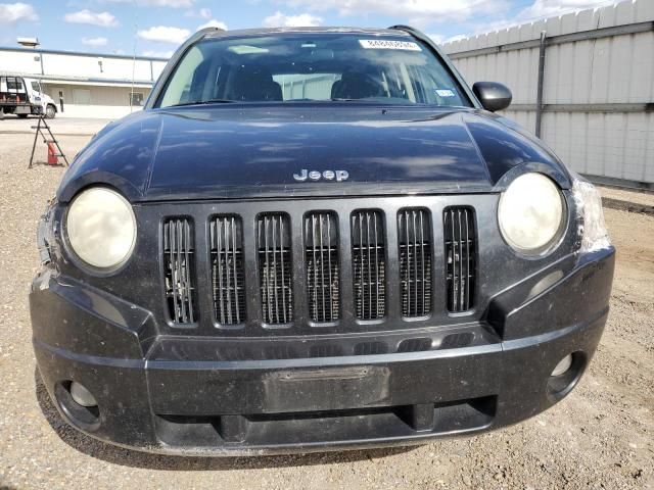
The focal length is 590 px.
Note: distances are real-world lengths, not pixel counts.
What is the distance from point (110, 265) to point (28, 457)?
1140mm

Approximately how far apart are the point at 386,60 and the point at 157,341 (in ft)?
7.68

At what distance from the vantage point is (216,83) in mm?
3389

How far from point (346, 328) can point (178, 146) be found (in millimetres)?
916

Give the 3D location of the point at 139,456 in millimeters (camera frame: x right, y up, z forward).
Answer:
(-789, -892, 2482)

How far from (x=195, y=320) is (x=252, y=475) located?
846mm

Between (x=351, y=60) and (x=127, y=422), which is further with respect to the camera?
(x=351, y=60)

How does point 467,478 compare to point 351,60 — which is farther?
point 351,60

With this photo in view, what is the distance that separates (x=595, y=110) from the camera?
423 inches

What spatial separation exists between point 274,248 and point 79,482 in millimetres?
1295

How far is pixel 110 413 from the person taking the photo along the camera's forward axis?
190 centimetres

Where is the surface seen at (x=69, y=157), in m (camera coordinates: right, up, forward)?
(-6.54, 2.22, 15.02)

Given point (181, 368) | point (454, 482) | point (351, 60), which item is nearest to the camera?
point (181, 368)

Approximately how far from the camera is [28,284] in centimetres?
491

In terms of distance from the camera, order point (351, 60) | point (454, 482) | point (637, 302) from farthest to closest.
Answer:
point (637, 302) > point (351, 60) > point (454, 482)

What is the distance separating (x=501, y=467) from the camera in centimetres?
241

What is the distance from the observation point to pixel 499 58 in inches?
531

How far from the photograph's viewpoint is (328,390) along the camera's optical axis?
1.84m

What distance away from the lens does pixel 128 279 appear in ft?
6.20

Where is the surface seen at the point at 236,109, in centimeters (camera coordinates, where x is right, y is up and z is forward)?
(-44, 66, 286)

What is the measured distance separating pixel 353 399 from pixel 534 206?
917 millimetres

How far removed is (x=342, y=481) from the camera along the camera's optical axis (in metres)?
2.33

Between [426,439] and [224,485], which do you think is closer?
[426,439]
